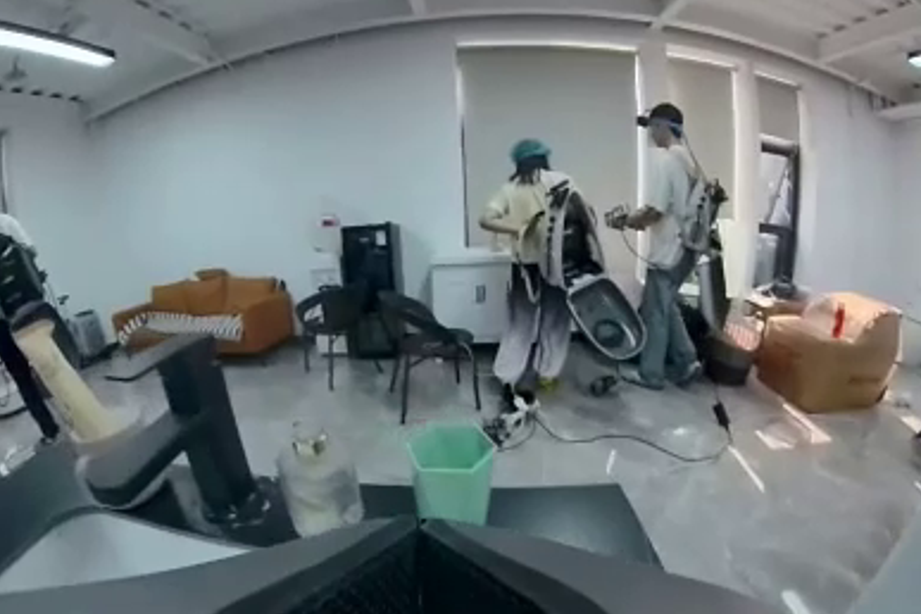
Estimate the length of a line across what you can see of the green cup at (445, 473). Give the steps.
Real span: about 6.1 cm
Opposite edges: (412, 473), (491, 473)
Span in pixels = 491 - 412 = 79 px
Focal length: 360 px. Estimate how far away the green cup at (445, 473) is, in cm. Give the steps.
Distance = focal length * real span / span in pixels = 360 * 6.1 / 79 = 27.8 cm
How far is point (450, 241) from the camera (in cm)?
289.3
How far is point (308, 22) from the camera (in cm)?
220.2
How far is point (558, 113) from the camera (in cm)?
254.6
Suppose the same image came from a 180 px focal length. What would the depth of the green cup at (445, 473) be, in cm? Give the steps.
Distance = focal length * real span / span in pixels = 180 * 6.1 / 79 = 13.9 cm
